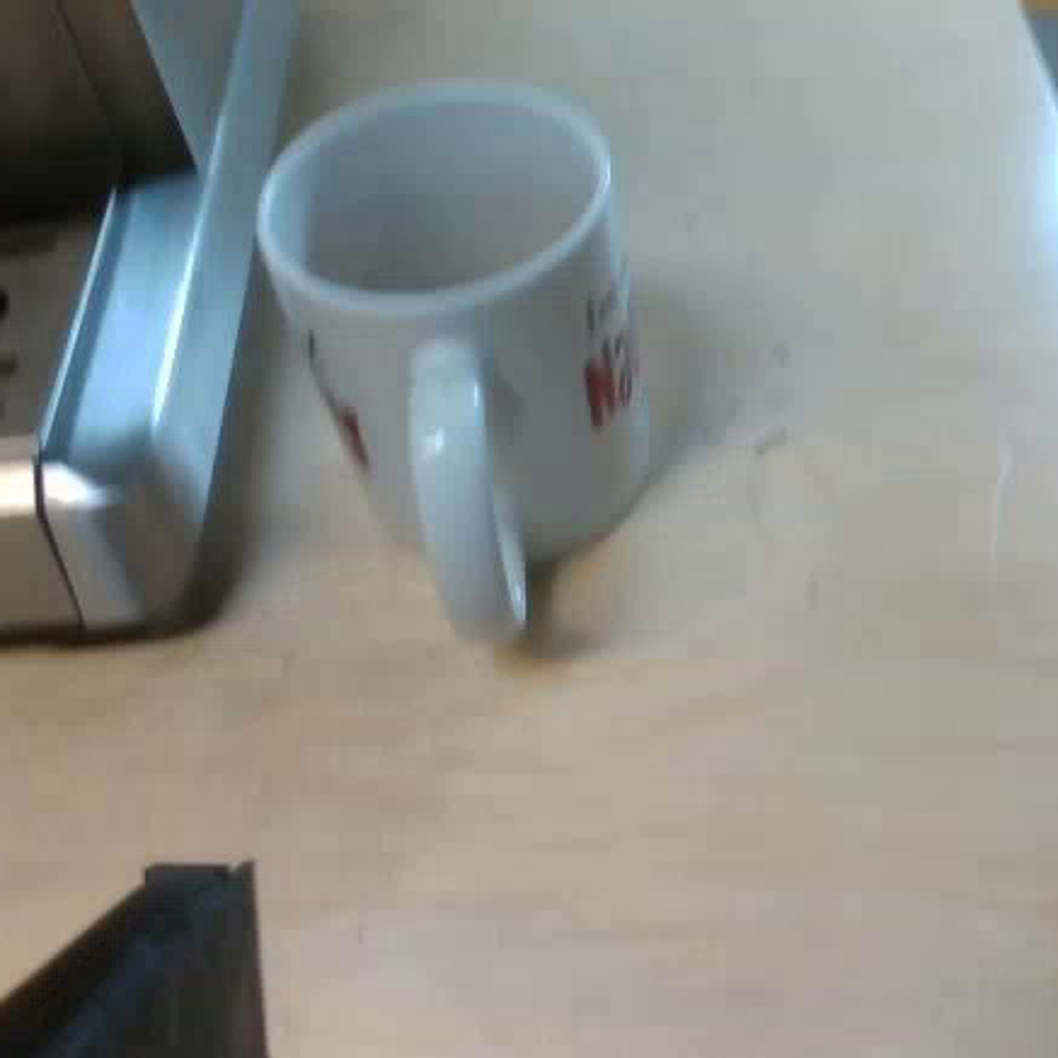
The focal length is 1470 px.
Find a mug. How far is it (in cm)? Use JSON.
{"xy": [478, 340], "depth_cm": 32.1}
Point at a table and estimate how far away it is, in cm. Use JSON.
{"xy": [877, 703], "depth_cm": 35.0}
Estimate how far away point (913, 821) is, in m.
0.330
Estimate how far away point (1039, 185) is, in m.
0.462
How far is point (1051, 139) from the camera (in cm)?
47.5
